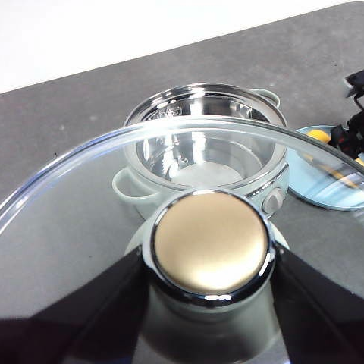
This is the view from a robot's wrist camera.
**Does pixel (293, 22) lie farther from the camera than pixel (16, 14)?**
Yes.

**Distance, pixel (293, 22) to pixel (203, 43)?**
Roughly 28.7cm.

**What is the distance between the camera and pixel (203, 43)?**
The camera is 94.3cm from pixel (203, 43).

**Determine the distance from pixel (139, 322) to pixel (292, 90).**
roughly 74.9cm

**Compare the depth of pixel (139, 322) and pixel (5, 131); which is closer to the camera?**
Looks like pixel (139, 322).

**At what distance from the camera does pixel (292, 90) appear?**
It's roughly 76.6cm from the lens.

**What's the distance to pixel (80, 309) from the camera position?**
About 8.4cm.

